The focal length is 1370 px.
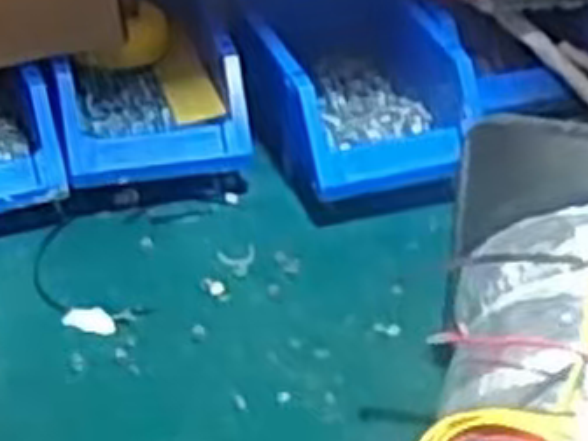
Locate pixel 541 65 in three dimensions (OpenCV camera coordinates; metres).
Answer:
(0.164, -0.102, 0.921)

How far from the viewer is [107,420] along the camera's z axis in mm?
700

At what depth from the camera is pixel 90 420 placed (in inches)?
27.51

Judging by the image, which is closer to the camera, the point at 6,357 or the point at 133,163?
the point at 6,357

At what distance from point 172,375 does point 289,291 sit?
94mm

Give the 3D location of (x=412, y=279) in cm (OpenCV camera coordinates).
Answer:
(6.8, 3.4, 79.7)

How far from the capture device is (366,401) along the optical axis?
716 millimetres

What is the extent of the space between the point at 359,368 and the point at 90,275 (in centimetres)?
16.4

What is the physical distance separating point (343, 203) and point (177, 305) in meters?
0.135

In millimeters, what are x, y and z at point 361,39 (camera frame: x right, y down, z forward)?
(44, -120, 916)

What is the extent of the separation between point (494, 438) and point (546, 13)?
0.458m

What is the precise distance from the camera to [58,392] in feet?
2.341

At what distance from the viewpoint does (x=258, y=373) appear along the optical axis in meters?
0.734

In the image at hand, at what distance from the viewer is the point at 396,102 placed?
0.907 meters

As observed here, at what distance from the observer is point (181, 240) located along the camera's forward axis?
0.815 meters

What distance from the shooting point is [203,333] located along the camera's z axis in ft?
2.474

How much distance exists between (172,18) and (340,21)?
127 millimetres

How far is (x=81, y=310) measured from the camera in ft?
2.480

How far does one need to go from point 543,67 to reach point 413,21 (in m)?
0.092
